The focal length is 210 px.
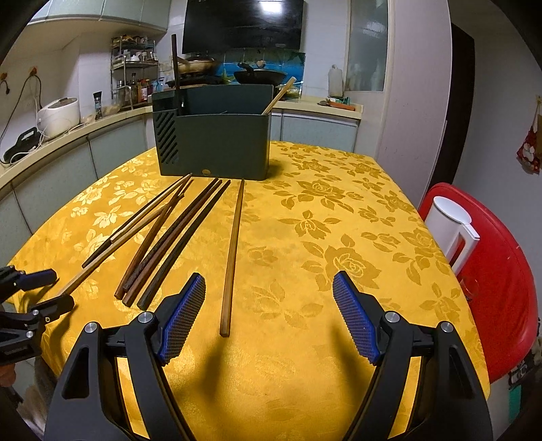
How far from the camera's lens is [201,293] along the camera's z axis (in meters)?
0.11

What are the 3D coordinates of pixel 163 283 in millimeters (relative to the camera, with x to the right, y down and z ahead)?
(-97, 55, 169)

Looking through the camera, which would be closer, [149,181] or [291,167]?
[149,181]

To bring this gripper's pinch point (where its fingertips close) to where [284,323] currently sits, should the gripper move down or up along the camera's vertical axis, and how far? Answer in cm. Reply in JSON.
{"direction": "down", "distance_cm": 4.2}

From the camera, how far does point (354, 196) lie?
331 millimetres

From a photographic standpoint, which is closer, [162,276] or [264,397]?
[264,397]

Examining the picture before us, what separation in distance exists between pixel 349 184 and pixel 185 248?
11.96 inches

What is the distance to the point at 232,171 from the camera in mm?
349

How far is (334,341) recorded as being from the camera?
13.5 centimetres

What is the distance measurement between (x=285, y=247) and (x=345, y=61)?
1563mm

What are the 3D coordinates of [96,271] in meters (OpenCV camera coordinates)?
(-0.187, 0.053, 0.163)

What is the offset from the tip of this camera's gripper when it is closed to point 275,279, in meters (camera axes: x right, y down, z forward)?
(0.005, 0.015, 0.056)

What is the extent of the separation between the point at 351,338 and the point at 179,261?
172 mm

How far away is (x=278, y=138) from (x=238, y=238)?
34.95 inches

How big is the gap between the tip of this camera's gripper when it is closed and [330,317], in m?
0.07

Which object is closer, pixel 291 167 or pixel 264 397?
pixel 264 397

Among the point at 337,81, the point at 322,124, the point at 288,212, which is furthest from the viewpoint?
the point at 337,81

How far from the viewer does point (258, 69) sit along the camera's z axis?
0.92 m

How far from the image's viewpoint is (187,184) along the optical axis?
0.33m

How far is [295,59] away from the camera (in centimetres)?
114.6

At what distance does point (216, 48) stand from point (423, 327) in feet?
5.39

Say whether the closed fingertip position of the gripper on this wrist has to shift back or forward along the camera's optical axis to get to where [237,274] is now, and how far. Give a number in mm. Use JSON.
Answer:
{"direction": "forward", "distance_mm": 58}

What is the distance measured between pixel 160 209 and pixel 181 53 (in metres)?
1.66

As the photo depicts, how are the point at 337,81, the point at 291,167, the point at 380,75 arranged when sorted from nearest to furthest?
the point at 291,167 < the point at 380,75 < the point at 337,81

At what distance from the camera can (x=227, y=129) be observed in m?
0.30

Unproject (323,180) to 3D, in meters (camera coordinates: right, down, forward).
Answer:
(0.100, -0.079, 0.373)

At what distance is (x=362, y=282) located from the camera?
0.18 m
